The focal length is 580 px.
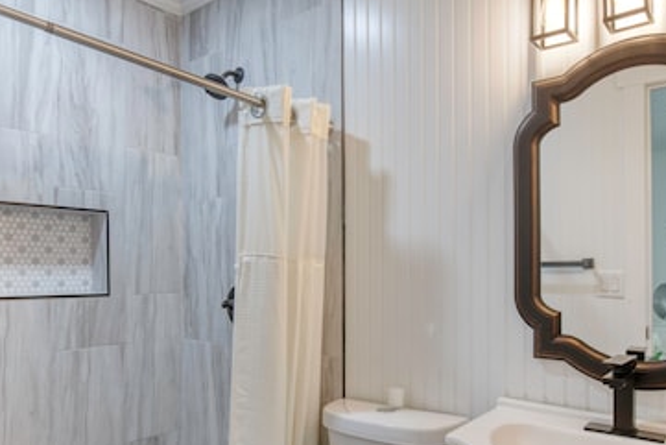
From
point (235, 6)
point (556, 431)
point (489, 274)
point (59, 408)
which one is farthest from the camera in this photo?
point (235, 6)

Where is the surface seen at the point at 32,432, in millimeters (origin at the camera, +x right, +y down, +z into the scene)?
(-1097, 766, 1997)

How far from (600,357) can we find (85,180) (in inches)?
74.0

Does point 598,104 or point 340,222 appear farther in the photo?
point 340,222

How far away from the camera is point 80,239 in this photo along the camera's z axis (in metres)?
2.30

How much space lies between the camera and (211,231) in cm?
248

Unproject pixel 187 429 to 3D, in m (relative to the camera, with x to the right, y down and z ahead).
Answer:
(-0.64, 0.91, 2.46)

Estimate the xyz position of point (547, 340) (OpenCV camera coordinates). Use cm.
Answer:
(59, 33, 163)

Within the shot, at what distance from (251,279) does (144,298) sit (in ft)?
2.44

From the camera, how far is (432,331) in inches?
73.0

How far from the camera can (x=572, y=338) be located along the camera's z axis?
1.60 metres

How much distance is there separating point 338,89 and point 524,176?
0.77 metres

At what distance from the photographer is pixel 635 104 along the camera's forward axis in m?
1.58

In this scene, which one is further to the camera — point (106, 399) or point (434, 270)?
point (106, 399)

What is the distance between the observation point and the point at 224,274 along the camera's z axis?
2.40 metres

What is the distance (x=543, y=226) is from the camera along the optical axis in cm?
168

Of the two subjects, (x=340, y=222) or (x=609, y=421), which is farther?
(x=340, y=222)

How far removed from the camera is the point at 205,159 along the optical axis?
8.26 feet

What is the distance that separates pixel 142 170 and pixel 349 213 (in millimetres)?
956

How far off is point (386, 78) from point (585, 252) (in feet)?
2.81

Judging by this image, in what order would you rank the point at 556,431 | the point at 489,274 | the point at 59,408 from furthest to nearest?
the point at 59,408
the point at 489,274
the point at 556,431

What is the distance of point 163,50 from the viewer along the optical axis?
2622 millimetres

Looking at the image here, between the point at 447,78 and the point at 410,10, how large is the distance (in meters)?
0.28
